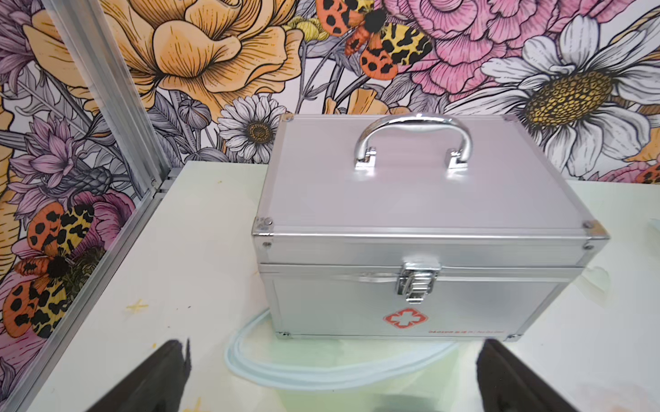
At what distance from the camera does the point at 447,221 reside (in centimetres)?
22.1

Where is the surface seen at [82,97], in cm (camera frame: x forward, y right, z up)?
(39.1, -31.9, 13.2)

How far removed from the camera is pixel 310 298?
263mm

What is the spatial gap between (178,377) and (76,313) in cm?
40.9

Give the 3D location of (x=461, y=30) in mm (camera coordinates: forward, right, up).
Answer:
(359, 161, 203)

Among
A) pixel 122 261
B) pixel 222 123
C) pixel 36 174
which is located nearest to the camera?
pixel 36 174

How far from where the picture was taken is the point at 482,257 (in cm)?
22.8

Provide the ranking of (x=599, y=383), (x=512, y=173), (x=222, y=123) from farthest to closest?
(x=222, y=123) > (x=599, y=383) > (x=512, y=173)

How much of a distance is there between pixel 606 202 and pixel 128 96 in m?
0.737

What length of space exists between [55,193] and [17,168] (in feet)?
0.173

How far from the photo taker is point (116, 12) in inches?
14.50

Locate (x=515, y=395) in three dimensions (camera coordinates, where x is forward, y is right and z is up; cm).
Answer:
(8.5, 5.0, -4.8)

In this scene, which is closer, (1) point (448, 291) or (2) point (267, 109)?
(1) point (448, 291)

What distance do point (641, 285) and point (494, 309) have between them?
24.2 centimetres

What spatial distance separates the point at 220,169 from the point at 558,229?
466mm

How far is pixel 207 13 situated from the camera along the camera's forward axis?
363 mm

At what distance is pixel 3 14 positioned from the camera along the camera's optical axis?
29.0 cm

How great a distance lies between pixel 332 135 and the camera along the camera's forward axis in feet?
0.953

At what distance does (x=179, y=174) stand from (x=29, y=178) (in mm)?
193

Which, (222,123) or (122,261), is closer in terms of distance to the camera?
(122,261)

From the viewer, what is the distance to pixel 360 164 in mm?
259

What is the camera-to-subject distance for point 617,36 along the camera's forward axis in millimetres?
356

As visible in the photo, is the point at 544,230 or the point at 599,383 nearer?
the point at 544,230
